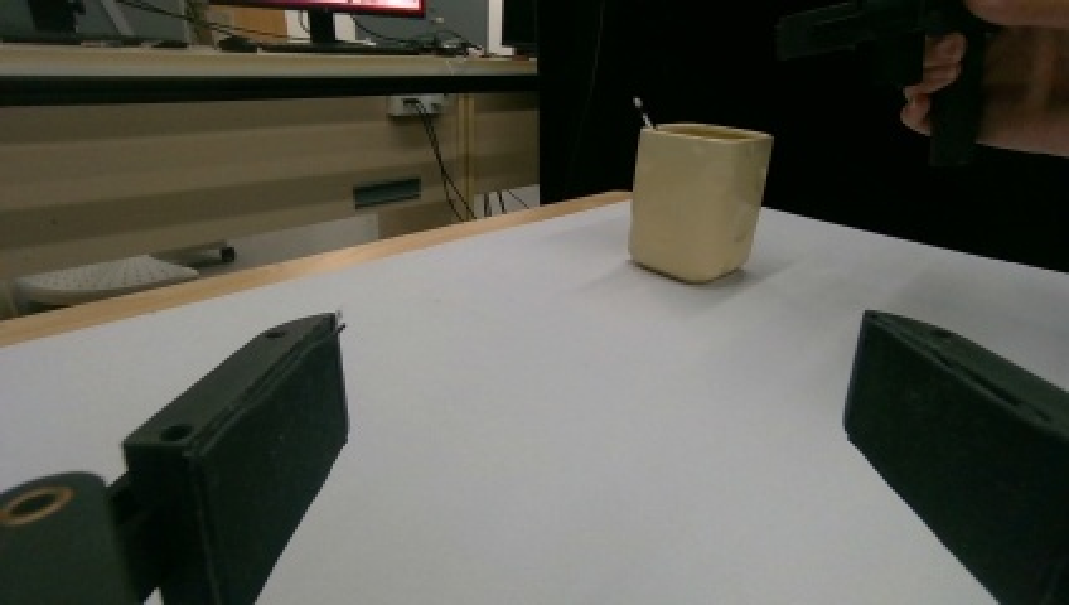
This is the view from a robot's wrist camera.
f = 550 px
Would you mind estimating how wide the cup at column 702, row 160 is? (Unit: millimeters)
97 mm
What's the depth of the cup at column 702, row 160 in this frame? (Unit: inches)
15.0 in
